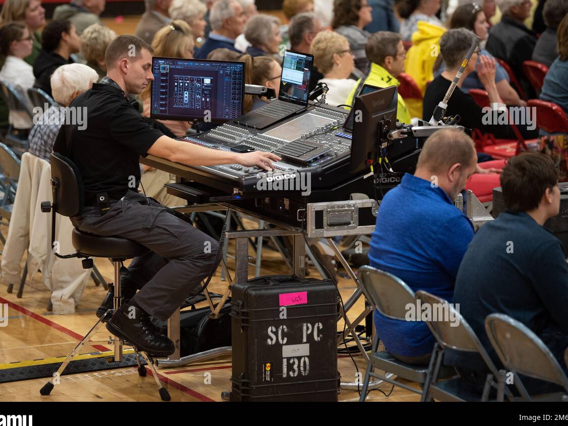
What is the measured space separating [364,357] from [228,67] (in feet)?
5.73

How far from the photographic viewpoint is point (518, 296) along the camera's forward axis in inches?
233

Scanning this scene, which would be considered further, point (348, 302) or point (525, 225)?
point (348, 302)

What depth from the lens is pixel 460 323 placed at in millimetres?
5856

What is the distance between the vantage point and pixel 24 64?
14.2 metres

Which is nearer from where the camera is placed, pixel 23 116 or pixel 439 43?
pixel 439 43

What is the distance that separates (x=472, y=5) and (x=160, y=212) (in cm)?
630

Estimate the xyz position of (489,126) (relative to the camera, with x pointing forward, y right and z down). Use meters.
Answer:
(10.58, 1.17, -0.49)

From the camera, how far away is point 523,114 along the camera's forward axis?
12419 millimetres

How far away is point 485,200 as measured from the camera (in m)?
10.1

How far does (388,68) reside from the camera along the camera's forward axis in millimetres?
11465

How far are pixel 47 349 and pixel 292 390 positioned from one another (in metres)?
2.08

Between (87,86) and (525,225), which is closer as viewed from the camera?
(525,225)

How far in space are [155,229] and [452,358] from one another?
2.03 meters

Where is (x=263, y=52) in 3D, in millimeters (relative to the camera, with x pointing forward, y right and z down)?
(13563, -151, -1176)

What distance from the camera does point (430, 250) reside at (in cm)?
655

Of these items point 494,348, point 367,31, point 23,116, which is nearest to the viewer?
point 494,348

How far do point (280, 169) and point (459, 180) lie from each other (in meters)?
1.29

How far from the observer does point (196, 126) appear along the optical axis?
10143 millimetres

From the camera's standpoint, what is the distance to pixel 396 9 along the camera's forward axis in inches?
835

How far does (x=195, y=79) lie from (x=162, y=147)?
5.11 feet

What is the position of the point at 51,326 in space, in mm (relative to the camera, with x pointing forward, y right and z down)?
(9799, -1227, 602)
